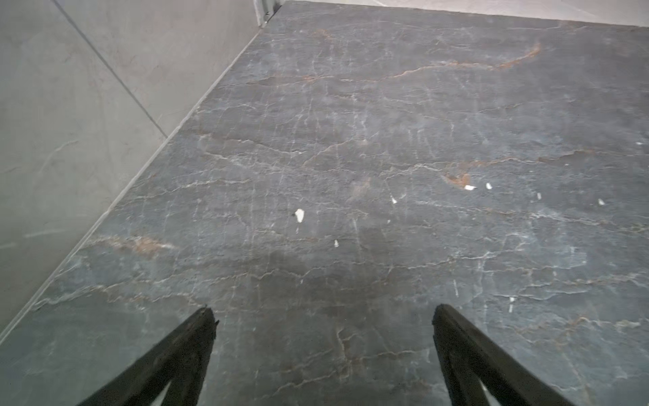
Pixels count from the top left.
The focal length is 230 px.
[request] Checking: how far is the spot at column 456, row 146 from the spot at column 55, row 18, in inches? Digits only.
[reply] 13.3
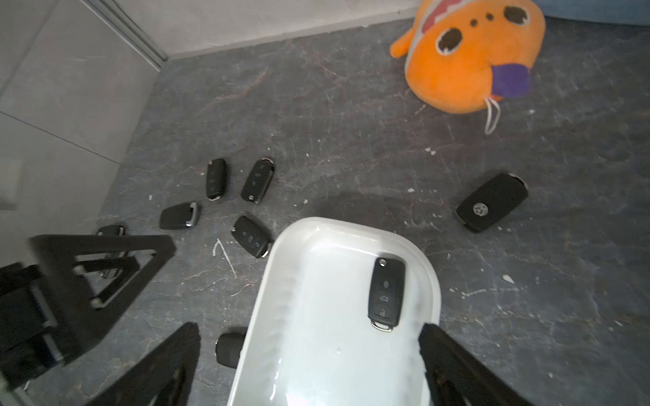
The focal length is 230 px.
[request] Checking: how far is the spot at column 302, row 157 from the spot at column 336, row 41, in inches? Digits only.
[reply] 8.0
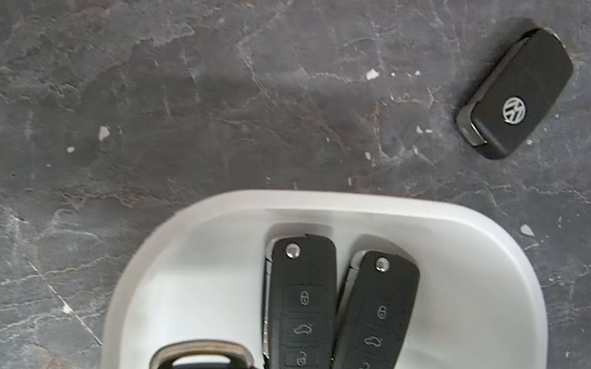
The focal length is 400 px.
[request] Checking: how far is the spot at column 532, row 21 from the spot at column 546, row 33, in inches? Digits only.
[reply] 0.8
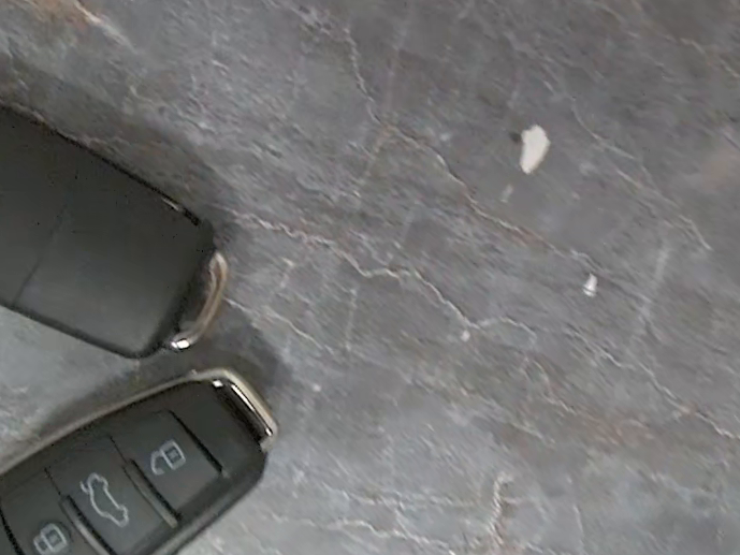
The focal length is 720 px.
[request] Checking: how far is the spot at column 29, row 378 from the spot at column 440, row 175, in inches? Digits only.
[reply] 4.0
